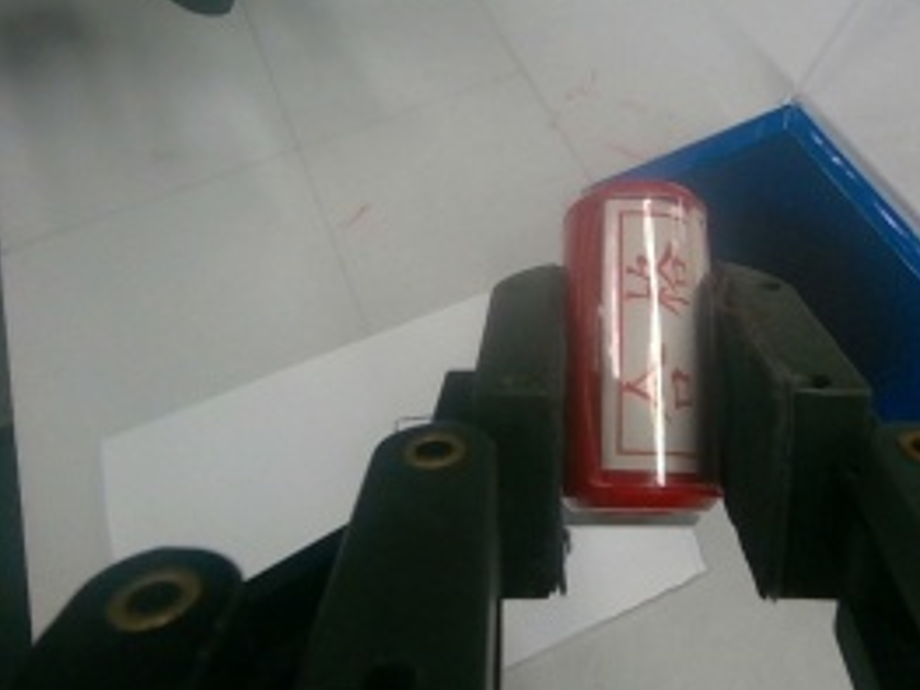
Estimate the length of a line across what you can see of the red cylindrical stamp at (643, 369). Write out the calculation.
True size ~ 4.1 cm
Endpoints: (643, 183), (643, 509)
Size in the image = 509 - 183 = 326 px
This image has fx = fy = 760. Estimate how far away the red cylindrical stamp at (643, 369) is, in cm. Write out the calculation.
Distance = focal length * true size / size in the image = 760 * 4.1 / 326 = 9.6 cm
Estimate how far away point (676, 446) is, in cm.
8.9
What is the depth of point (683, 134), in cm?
28.2
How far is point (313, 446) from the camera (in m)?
0.221
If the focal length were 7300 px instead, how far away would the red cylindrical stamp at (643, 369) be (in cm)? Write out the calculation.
Distance = focal length * true size / size in the image = 7300 * 4.1 / 326 = 91.8 cm
